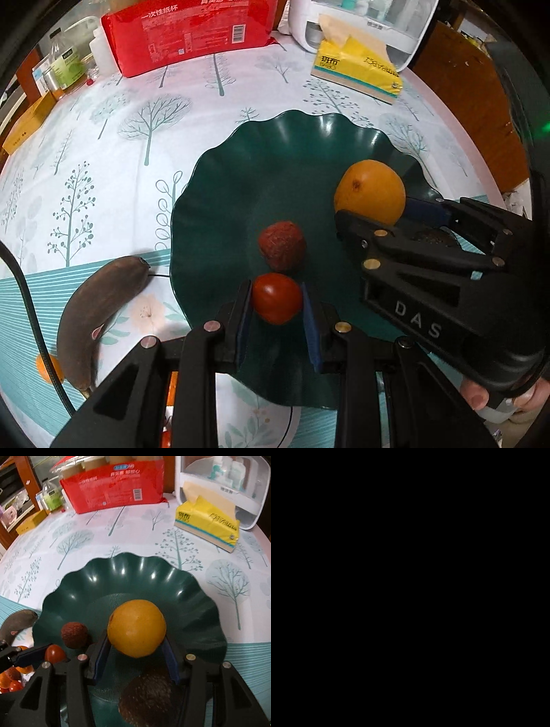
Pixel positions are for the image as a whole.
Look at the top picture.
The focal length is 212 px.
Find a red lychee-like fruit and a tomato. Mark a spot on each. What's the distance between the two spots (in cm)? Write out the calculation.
Red lychee-like fruit: at (281, 246), depth ~ 12.3 cm
Tomato: at (276, 298), depth ~ 10.6 cm
Difference across the image ~ 2.6 cm
Depth difference = 12.3 - 10.6 = 1.7 cm
Straight-line distance = sqrt(difference across the image**2 + depth difference**2) = sqrt(2.6**2 + 1.7**2) = 3.1 cm
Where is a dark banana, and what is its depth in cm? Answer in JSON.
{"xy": [99, 310], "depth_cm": 10.3}
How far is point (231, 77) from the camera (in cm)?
23.1
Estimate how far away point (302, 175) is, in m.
0.175
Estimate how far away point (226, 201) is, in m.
0.154
